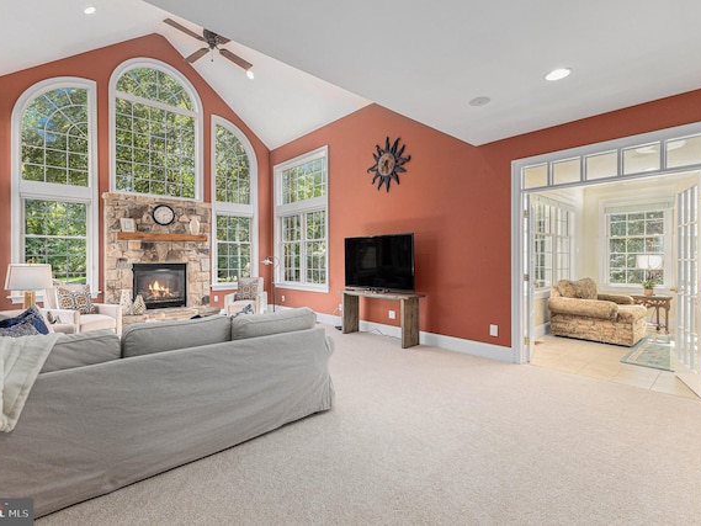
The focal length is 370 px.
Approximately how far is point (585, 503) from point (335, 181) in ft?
17.8

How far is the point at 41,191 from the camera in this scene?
5523mm

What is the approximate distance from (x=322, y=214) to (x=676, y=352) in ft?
17.1

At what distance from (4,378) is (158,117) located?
20.9ft

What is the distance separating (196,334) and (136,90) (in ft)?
20.0

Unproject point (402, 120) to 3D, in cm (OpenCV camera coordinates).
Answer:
(73, -202, 526)

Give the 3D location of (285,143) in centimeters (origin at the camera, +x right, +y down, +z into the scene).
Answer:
(-136, -247, 764)

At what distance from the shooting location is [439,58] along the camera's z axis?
2.57 m

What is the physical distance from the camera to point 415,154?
5.13 metres

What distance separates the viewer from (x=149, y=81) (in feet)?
21.6

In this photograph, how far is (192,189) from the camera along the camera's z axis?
7123 millimetres

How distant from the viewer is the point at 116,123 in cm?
621

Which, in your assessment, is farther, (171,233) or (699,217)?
(171,233)

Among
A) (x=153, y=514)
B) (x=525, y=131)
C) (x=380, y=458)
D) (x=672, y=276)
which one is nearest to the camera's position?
(x=153, y=514)

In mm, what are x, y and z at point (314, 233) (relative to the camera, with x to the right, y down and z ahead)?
(-686, -559, 7006)

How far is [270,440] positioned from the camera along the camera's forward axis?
94.9 inches

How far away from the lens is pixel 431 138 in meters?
4.96

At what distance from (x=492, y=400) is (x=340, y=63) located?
2913 millimetres

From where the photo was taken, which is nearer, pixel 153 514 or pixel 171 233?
pixel 153 514

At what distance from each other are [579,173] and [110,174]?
675 centimetres

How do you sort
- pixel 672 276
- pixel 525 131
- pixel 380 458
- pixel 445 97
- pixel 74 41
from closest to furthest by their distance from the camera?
pixel 380 458 < pixel 445 97 < pixel 525 131 < pixel 74 41 < pixel 672 276

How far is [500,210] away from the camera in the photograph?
431 centimetres

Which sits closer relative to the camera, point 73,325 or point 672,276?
point 73,325
